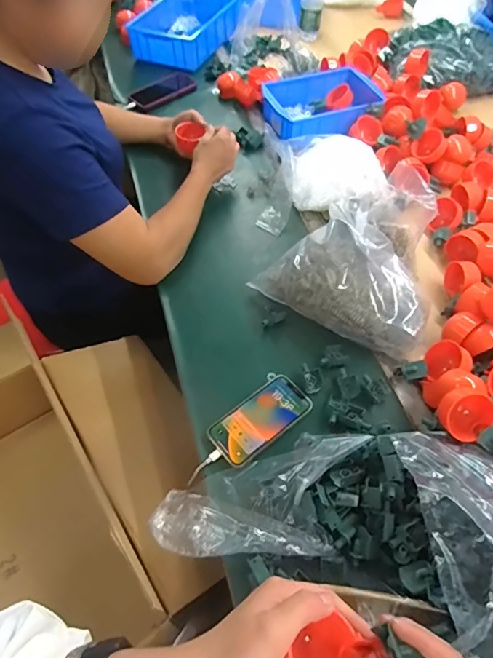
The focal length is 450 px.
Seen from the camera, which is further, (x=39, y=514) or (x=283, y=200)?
(x=283, y=200)

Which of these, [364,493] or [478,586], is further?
[364,493]

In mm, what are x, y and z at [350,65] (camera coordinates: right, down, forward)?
(250, -637, 1094)

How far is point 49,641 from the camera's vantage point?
315 mm

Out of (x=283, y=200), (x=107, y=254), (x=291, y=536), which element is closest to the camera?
(x=291, y=536)

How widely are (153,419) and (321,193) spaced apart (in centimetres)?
52.1

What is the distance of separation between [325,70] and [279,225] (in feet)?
1.638

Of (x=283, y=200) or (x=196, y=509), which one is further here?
(x=283, y=200)

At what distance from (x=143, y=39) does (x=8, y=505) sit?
1.127 meters

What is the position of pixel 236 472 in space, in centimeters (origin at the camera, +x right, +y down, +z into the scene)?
(-1.3, 19.1, 59.5)

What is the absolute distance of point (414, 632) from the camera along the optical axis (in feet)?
0.978

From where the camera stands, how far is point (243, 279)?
80.1cm

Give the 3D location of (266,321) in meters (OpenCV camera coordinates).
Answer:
(0.032, -0.012, 0.730)

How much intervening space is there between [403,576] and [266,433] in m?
0.234

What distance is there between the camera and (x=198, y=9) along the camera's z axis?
1.329 m

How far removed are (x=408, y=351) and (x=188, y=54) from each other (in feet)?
3.217

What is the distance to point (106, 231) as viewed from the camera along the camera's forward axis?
0.685 meters

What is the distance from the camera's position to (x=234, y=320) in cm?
75.0

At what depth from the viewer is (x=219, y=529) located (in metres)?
0.542

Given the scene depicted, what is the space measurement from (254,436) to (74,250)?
456mm

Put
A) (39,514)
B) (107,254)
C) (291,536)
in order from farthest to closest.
(39,514) > (107,254) > (291,536)

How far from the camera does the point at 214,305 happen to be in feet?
2.516

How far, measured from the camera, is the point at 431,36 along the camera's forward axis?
1.124m
